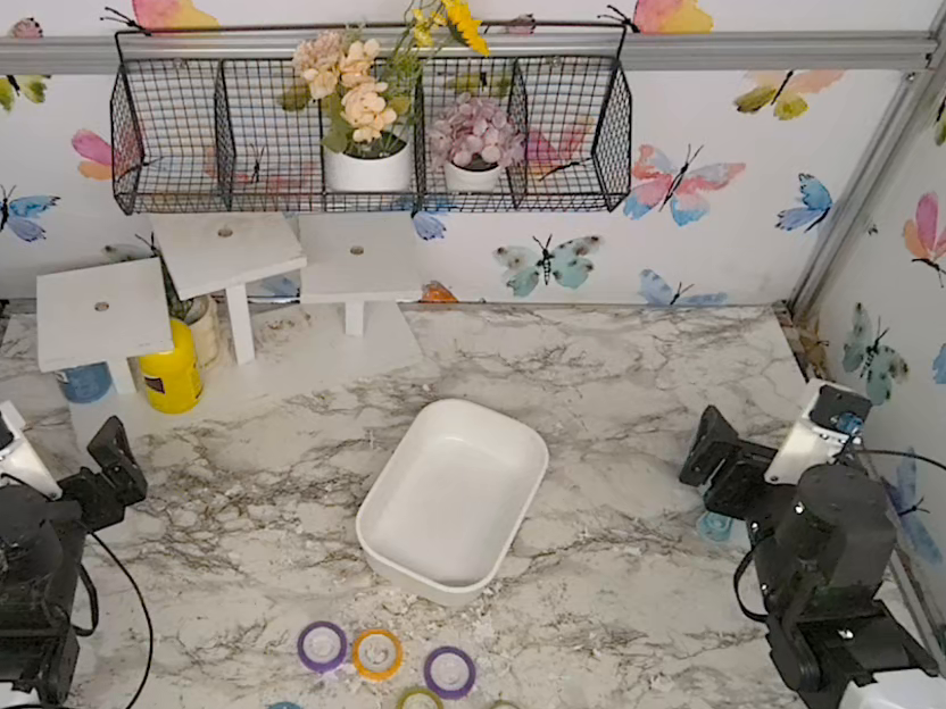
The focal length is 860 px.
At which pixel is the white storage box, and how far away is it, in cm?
(448, 511), 102.4 cm
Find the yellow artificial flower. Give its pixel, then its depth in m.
(450, 6), 0.828 m
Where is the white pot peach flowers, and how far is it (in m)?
(362, 91), 0.822 m
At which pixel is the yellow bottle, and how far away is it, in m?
(171, 382), 1.040 m
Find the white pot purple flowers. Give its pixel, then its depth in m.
(476, 138), 0.889 m
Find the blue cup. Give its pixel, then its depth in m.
(90, 383), 1.077 m
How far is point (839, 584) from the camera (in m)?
0.60
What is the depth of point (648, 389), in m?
1.15
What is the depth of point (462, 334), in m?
1.21
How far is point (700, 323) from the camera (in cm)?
122.3
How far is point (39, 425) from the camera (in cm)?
110.3
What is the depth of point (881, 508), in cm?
59.2
